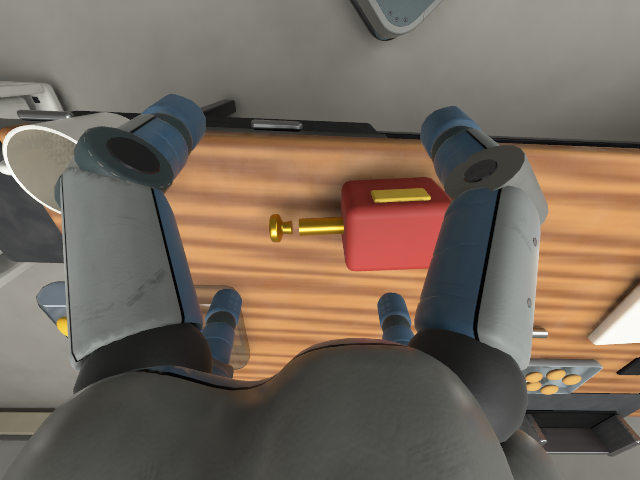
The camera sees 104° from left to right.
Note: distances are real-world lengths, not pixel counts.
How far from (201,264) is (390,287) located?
0.324 metres

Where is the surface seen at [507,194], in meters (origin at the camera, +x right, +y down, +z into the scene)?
(0.046, -0.011, 0.061)

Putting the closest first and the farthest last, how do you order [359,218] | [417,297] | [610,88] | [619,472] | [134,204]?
[134,204] < [359,218] < [417,297] < [610,88] < [619,472]

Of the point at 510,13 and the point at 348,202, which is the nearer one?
the point at 348,202

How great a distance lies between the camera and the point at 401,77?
886mm

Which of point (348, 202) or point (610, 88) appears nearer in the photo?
point (348, 202)

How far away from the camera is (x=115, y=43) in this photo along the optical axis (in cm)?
82.7

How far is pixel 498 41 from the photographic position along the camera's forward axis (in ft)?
2.723

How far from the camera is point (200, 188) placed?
33.4cm

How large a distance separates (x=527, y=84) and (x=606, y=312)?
83.7 centimetres

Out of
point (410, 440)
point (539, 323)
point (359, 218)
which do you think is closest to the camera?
point (410, 440)

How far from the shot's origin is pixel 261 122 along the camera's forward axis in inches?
16.81

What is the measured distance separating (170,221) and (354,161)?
0.917ft

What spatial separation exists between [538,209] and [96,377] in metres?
0.106

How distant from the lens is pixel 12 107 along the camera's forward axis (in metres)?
0.795

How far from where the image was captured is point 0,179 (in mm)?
402

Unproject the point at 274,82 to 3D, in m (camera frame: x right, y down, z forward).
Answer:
(-0.163, -0.563, 0.892)

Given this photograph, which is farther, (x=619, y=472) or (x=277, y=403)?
(x=619, y=472)

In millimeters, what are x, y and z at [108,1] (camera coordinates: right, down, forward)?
(-651, -734, 769)

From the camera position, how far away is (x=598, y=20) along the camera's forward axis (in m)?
0.801

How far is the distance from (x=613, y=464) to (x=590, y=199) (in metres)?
2.897

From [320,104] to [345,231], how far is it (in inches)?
32.21

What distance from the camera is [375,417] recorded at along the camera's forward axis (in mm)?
27
